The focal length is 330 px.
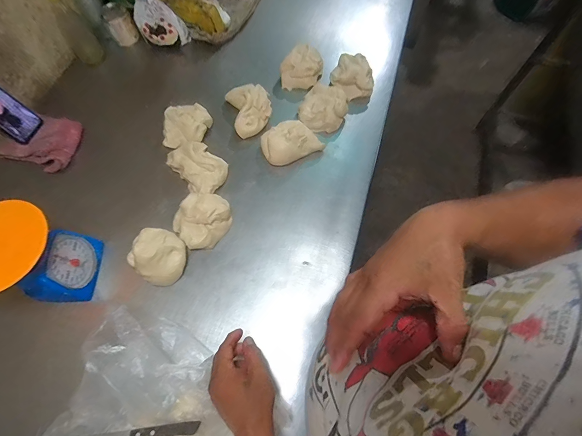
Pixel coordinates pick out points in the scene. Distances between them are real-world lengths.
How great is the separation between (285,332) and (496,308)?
0.440m

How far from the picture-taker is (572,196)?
323 mm

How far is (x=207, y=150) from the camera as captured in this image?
0.771m

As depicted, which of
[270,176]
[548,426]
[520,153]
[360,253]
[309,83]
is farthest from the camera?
[520,153]

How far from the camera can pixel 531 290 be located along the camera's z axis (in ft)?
0.765

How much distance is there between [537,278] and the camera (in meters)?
0.242

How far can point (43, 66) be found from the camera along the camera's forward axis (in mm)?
853

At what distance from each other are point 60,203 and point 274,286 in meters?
0.506

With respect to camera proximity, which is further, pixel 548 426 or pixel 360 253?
pixel 360 253

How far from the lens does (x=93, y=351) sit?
0.510 metres

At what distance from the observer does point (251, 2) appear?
1000mm

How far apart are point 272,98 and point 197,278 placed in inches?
19.79

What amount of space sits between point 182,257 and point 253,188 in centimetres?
21.5

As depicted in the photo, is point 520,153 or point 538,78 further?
point 520,153

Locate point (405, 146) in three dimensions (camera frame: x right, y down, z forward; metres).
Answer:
(0.619, -0.386, 1.758)

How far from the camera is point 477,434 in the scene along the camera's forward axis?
183 mm

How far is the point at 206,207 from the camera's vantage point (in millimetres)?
654

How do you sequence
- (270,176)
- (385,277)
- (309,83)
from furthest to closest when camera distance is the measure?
(309,83) → (270,176) → (385,277)

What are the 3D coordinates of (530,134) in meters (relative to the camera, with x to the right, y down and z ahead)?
(1.315, -0.457, 1.793)

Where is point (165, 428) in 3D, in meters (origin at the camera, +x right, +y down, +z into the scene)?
(-0.198, 0.333, 0.515)

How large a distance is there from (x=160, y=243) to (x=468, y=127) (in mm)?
2007

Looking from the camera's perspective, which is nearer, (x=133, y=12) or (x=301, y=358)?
(x=301, y=358)

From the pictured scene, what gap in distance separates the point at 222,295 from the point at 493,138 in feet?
5.851
